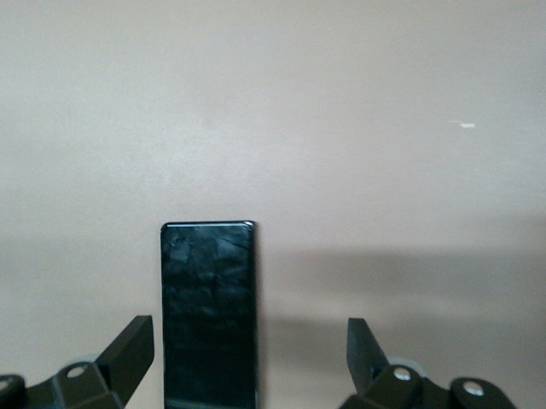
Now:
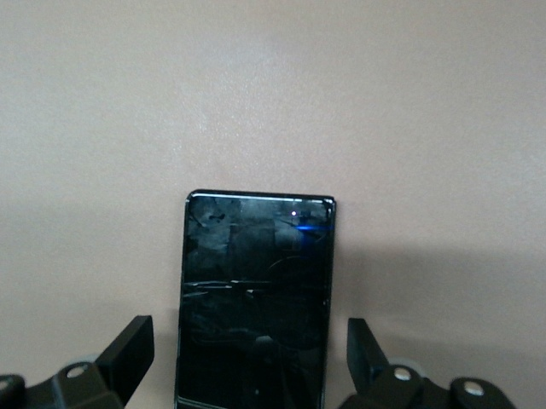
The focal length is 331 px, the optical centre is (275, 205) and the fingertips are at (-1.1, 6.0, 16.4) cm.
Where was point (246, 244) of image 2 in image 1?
[200, 255]
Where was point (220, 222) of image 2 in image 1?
[183, 242]
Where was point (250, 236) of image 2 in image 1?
[202, 250]
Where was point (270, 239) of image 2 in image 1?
[215, 250]
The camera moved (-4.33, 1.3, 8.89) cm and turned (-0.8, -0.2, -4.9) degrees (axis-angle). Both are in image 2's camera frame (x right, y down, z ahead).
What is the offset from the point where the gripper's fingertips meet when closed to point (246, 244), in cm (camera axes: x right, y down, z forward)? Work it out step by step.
Match in image 1: (200, 255)
Lens distortion: small
Without the rotation = (200, 255) rotated by (0.8, 0.2, 4.9) degrees = (198, 244)
Parallax in x = 198 - 246 = -48 px
Pixels from centre = 198 - 275 = -77 px
Depth = (focal length * move right - pixels from centre * move ahead) / parallax = (331 * (-4.33) - (-77) * 8.89) / (-48) = (-1433.23 - (-684.53)) / (-48) = -748.7 / (-48) = 15.6 cm
Right of the camera = (x - centre x) * depth / focal length = (246 - 275) * 15.6 / 331 = -1.4 cm
Down from the camera = (y - centre y) * depth / focal length = (244 - 205) * 15.6 / 331 = 1.8 cm
From the fingertips = (right, down, depth) - fingertips = (-1.4, 1.8, 15.6) - (-1.1, 6.0, 16.4) = (-0.3, -4.2, -0.8) cm
Between the fingers? no
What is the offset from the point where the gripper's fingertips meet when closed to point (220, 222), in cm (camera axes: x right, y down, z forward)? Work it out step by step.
Match in image 1: (183, 242)
Lens distortion: small
Without the rotation = (183, 242) rotated by (0.8, 0.2, 4.9) degrees = (182, 229)
Parallax in x = 182 - 220 = -38 px
Pixels from centre = 182 - 275 = -93 px
Depth = (focal length * move right - pixels from centre * move ahead) / parallax = (331 * (-4.33) - (-93) * 8.89) / (-38) = (-1433.23 - (-826.77)) / (-38) = -606.46 / (-38) = 16.0 cm
Right of the camera = (x - centre x) * depth / focal length = (220 - 275) * 16.0 / 331 = -2.7 cm
Down from the camera = (y - centre y) * depth / focal length = (222 - 205) * 16.0 / 331 = 0.8 cm
From the fingertips = (right, down, depth) - fingertips = (-2.7, 0.8, 16.0) - (-1.1, 6.0, 16.4) = (-1.6, -5.2, -0.4) cm
Between the fingers? no
